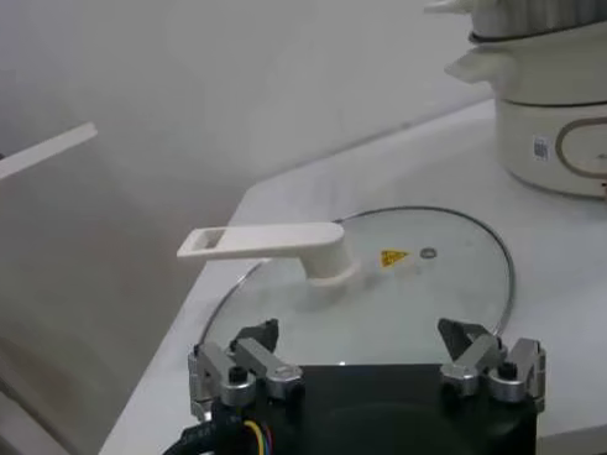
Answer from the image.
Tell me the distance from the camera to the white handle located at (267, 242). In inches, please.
13.5 inches.

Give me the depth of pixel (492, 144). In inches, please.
20.5 inches.

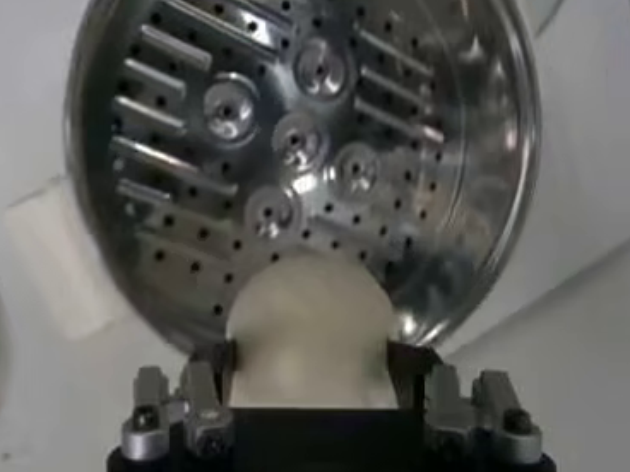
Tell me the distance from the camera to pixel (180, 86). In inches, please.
13.6 inches.

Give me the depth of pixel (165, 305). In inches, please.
14.3 inches.

